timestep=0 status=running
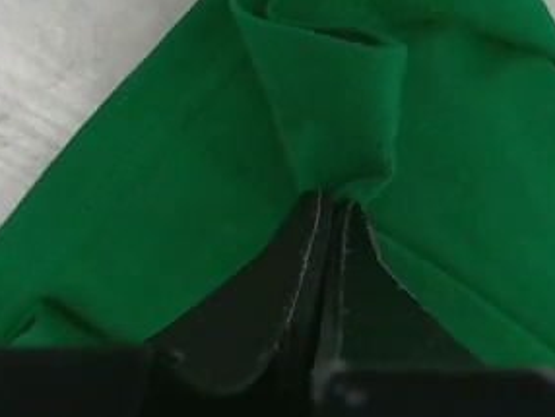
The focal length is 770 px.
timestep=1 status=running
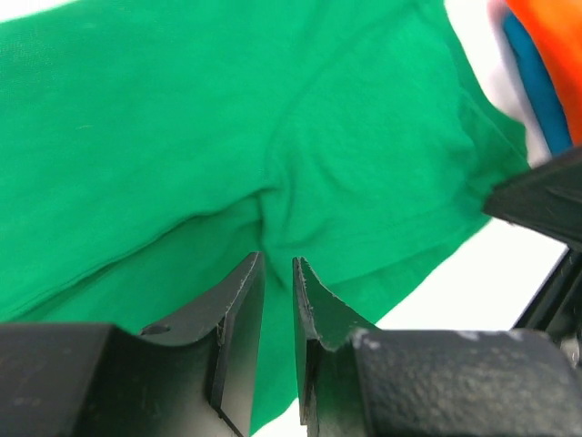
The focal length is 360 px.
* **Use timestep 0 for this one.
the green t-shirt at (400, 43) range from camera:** 7.4 in
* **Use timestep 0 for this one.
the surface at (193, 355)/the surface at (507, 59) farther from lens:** The surface at (507, 59)
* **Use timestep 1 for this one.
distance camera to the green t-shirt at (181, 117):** 7.3 in
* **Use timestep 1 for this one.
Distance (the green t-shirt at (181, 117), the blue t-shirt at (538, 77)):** 11.5 in
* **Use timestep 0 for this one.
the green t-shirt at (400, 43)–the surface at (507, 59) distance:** 1.2 in
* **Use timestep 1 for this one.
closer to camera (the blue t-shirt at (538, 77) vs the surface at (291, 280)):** The surface at (291, 280)
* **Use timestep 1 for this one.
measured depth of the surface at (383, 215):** 9.2 in
